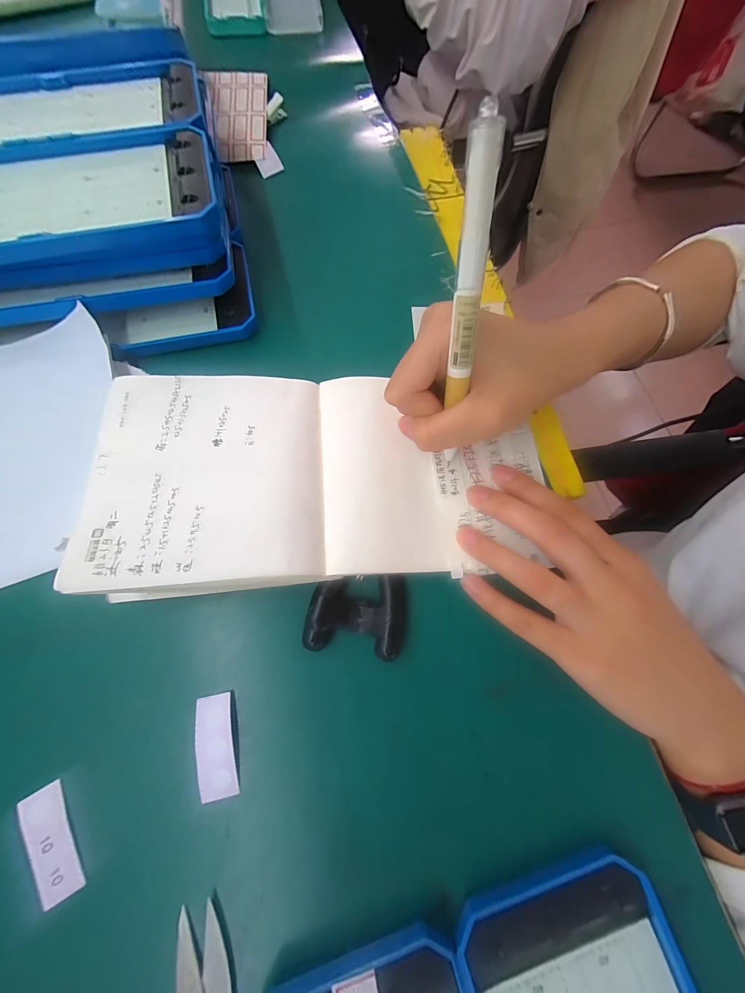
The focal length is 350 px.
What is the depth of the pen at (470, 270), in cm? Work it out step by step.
Opposite edges: (490, 97), (451, 407)
Actual size across the line of sight ≈ 14.0 cm
Size in the image = √((490 − 451)² + (407 − 97)²) = 312 px
Distance from the camera = focal length × actual size / size in the image = 350 × 14.0 / 312 = 15.7 cm
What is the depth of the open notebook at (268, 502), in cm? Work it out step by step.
Opposite edges: (90, 480), (543, 480)
Actual size across the line of sight ≈ 24.8 cm
Size in the image = 543 − 90 = 453 px
Distance from the camera = focal length × actual size / size in the image = 350 × 24.8 / 453 = 19.2 cm
